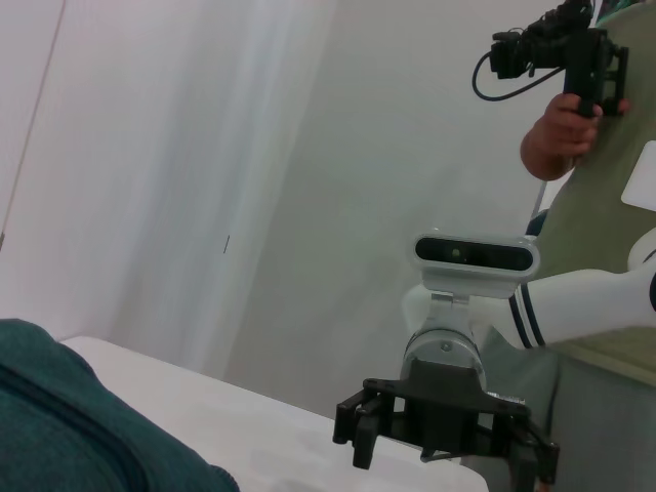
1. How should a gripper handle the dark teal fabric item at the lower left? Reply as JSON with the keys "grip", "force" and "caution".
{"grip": "pinch a fold or raised edge of the fabric", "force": "gentle but firm enough that it does not slip", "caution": "it looks soft, so expect it to change shape when lifted"}
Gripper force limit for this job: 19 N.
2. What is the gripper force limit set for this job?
The gripper force limit is 19 N.
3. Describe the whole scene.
The view is tilted and shows a white table with a dark teal fabric item at the lower left and pale walls behind. On the right is a white robot arm with dark bands, a camera unit and a black gripper. Behind it, a person in olive green clothing is holding a black device with a cable.
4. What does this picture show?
A white robot arm with a black gripper and a camera unit is over a white table with a dark teal fabric item on it, while someone holds a black device nearby.
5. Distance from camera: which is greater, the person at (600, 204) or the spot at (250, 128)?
The spot at (250, 128)
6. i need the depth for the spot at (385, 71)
About 166.6 cm
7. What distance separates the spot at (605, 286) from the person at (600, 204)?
About 34.4 cm
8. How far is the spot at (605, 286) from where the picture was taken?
About 59.6 cm
